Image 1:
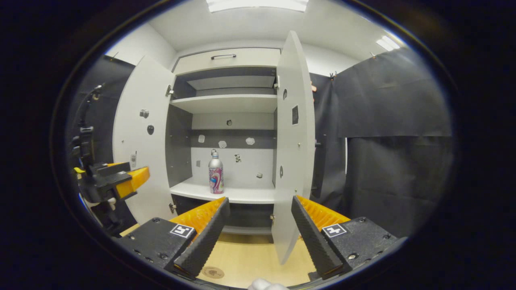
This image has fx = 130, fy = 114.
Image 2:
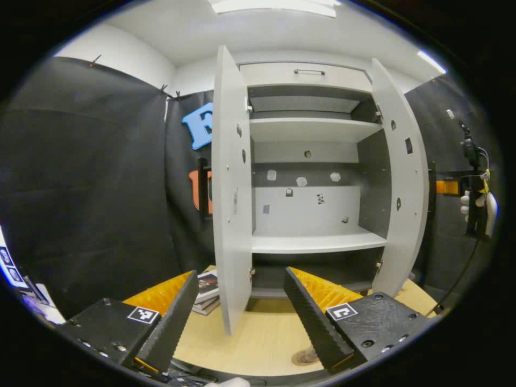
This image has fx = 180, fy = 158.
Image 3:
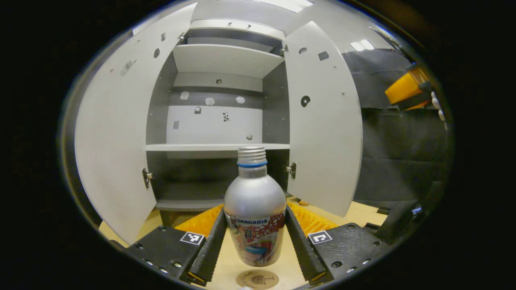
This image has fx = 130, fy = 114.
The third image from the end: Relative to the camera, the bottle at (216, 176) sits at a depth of 0.49 m.
